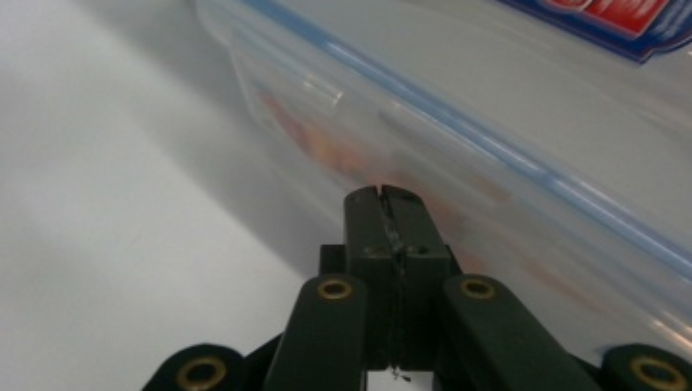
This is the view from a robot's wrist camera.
Q1. Compute the norm of the vector from the surface at 452,199 to the surface at 399,264. Answer in centimetres. Number only.
A1. 8.5

Q2. Is the surface at 353,259 or is the surface at 176,341 the farther one from the camera?
A2. surface at 176,341

Q3. How far away from the viewer does the box wall located at 532,112 sit in centimetres? Number only.
A3. 18.9

